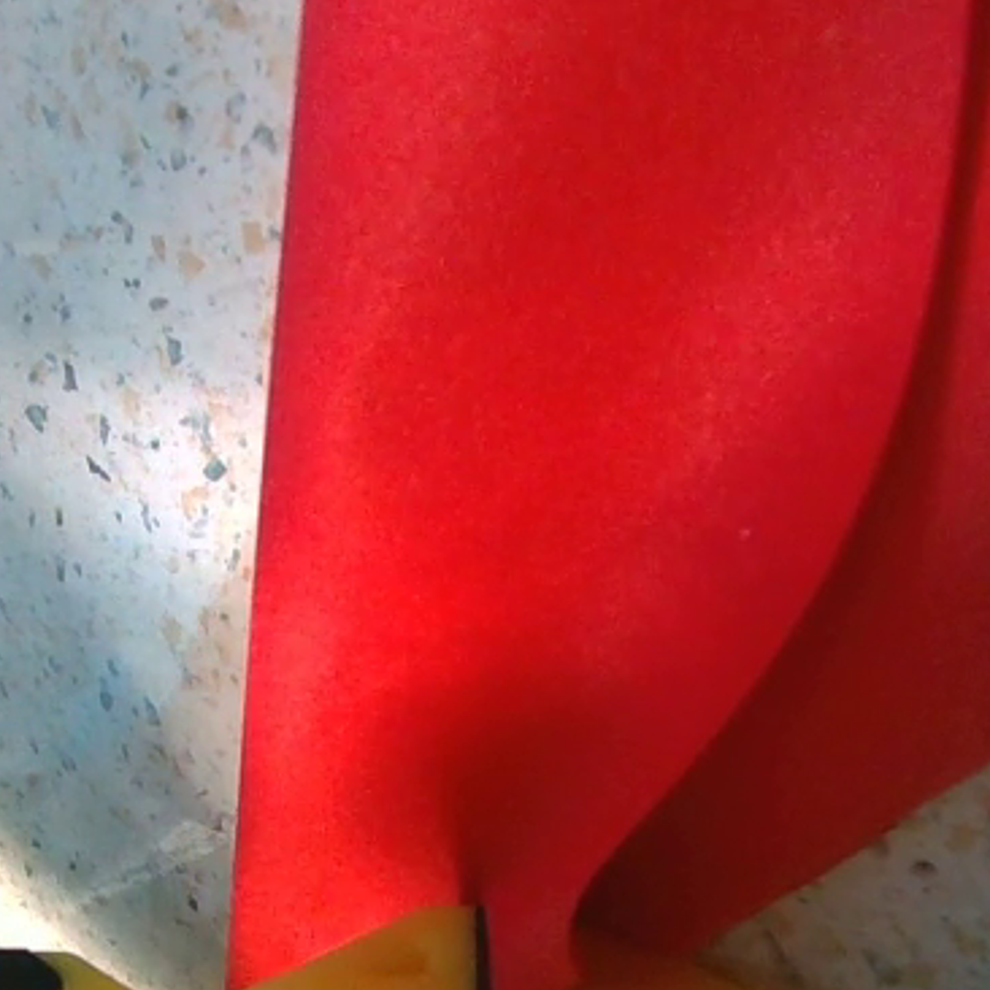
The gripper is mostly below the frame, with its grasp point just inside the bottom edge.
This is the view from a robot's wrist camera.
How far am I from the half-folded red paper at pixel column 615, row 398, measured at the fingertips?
5.2 centimetres

